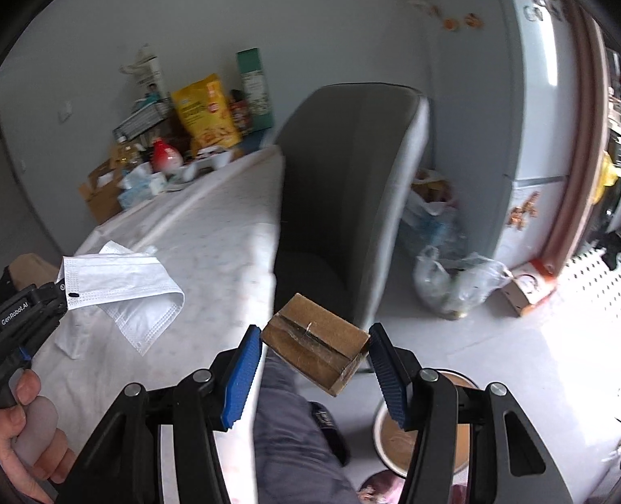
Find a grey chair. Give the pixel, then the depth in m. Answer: column 346, row 189, 0.506m
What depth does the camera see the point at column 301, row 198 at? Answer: about 0.627m
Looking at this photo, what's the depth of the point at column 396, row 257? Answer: about 1.213m
